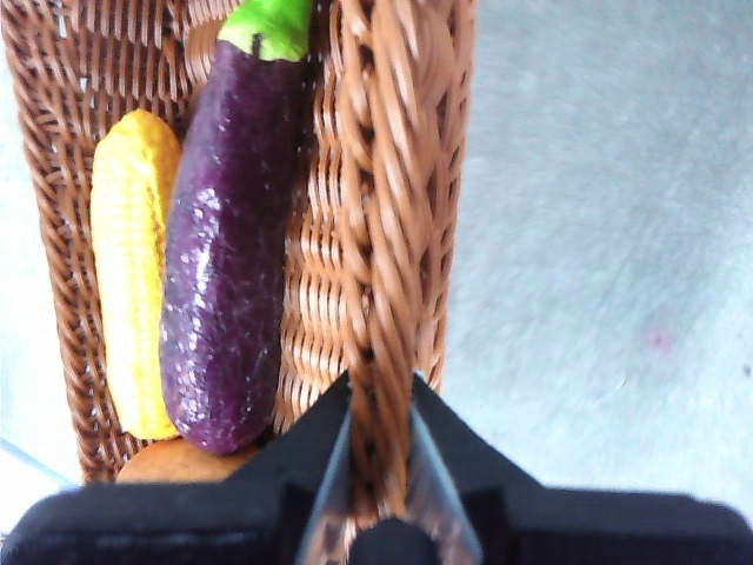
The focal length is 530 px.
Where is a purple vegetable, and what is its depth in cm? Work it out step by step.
Location: (224, 294)
Edge pixels: (168, 217), (285, 230)
Span in the image = √((285 − 168)² + (230 − 217)²) = 118 px
Actual span ≈ 3.8 cm
Distance = focal length × actual span ÷ span in the image = 530 × 3.8 ÷ 118 = 17.1 cm
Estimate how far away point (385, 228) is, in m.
0.104
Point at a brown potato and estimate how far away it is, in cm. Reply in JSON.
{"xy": [177, 460], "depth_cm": 20.8}
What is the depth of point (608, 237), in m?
0.261
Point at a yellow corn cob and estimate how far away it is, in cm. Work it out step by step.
Location: (133, 270)
Edge pixels: (133, 437), (136, 109)
Span in the image = √((136 − 133)² + (437 − 109)²) = 328 px
Actual span ≈ 12.8 cm
Distance = focal length × actual span ÷ span in the image = 530 × 12.8 ÷ 328 = 20.7 cm
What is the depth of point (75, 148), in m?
0.222
